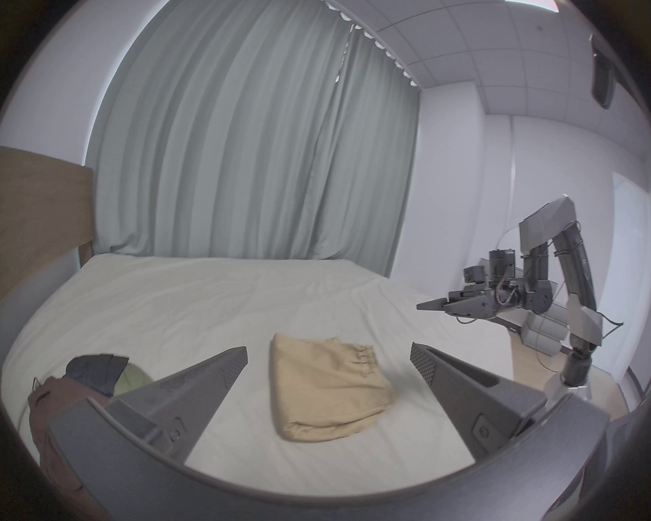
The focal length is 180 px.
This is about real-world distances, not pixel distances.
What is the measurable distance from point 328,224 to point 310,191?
1.058 feet

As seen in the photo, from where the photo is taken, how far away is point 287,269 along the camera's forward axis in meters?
1.090

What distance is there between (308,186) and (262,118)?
0.576m

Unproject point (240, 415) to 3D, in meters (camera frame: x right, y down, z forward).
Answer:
(-0.148, 0.270, 0.227)

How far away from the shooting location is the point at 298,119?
40.95 inches

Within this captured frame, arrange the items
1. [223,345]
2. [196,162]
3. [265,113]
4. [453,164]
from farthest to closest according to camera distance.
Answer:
1. [453,164]
2. [265,113]
3. [196,162]
4. [223,345]

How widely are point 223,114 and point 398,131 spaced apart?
1.755 meters

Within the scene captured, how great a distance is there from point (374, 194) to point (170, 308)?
1.788 m

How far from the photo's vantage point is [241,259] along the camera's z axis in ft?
3.620

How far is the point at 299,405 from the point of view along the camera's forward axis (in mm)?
244

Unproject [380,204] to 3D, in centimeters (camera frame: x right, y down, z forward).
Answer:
(57.8, -59.8, 176.0)

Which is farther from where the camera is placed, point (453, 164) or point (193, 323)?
point (453, 164)

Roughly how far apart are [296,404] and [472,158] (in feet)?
8.286

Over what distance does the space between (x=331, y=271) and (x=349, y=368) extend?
0.909m

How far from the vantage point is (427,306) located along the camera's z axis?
315 mm

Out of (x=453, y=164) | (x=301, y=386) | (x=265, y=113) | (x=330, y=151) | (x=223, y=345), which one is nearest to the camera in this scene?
(x=301, y=386)

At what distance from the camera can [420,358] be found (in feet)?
0.253

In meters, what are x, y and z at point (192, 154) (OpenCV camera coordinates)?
(-0.752, -0.607, 0.753)

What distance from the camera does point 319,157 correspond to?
1204mm

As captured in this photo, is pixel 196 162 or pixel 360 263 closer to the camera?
pixel 196 162

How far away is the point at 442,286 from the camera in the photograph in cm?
179.9

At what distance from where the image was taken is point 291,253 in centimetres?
137.0

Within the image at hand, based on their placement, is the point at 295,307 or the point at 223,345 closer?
the point at 223,345
